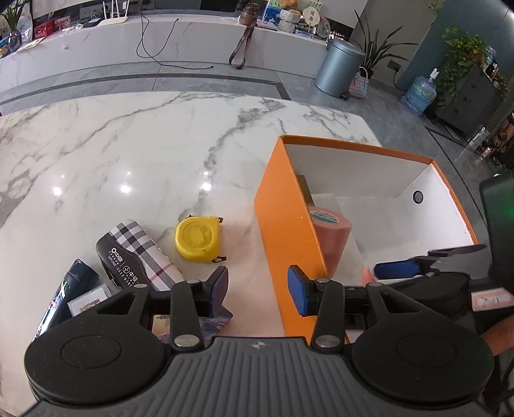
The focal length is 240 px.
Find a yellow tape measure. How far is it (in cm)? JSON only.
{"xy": [197, 239], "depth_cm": 25.9}
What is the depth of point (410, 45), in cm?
149.5
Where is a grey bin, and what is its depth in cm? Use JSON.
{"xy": [338, 67], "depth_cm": 131.8}
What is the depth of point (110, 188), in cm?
28.4
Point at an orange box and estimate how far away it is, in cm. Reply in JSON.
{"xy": [283, 221], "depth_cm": 23.5}
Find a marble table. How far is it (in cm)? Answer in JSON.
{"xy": [128, 154], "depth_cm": 32.0}
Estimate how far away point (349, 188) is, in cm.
35.0
